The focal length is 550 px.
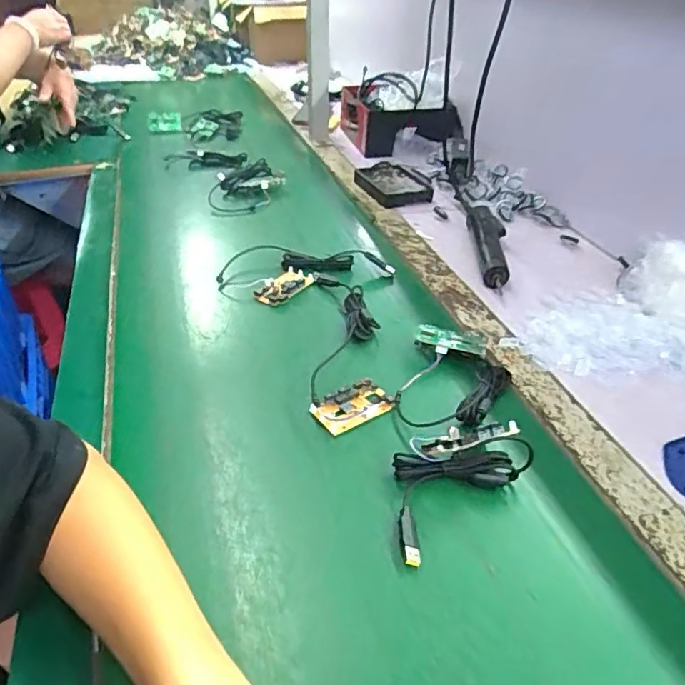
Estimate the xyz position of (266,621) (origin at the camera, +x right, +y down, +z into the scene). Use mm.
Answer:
(-53, 195, 361)

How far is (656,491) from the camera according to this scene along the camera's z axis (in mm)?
475

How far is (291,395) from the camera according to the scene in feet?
1.84

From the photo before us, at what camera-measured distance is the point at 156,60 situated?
7.395ft

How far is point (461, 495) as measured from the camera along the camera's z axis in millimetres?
458

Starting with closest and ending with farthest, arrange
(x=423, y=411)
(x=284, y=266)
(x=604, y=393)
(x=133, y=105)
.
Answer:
(x=423, y=411), (x=604, y=393), (x=284, y=266), (x=133, y=105)

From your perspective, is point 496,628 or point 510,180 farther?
point 510,180

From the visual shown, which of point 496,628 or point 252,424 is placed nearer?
point 496,628

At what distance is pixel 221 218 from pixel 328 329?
408mm

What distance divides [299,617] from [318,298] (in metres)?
0.45

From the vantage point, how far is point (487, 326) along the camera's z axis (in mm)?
676

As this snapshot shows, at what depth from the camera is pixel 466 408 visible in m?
0.52

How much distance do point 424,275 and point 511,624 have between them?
19.70 inches

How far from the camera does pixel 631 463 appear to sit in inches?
19.70

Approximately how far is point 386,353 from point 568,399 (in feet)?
0.65

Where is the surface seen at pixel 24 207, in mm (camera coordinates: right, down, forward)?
(-738, -311, 1253)

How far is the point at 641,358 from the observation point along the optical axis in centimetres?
63.3

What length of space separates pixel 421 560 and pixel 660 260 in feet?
1.77

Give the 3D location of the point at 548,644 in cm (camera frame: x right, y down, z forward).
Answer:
(14.1, 20.6, 36.3)

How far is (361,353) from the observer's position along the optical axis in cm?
63.4

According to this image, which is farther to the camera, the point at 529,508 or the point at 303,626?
the point at 529,508

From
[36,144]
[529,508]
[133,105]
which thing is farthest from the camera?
[133,105]

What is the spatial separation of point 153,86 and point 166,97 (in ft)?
0.25
